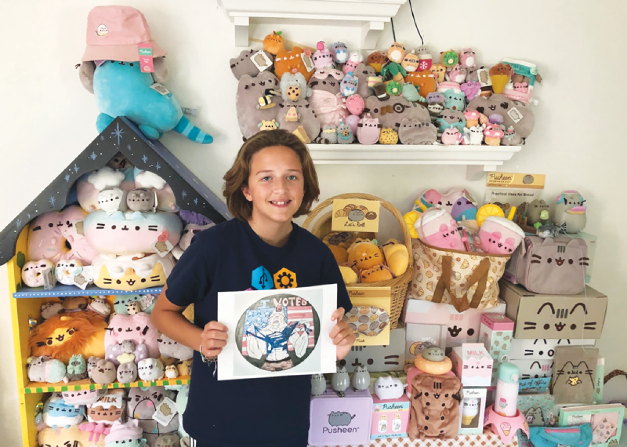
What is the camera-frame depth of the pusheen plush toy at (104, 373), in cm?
139.6
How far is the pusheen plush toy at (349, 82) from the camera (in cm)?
159.5
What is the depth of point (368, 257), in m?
1.537
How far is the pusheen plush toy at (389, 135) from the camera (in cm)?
159.5
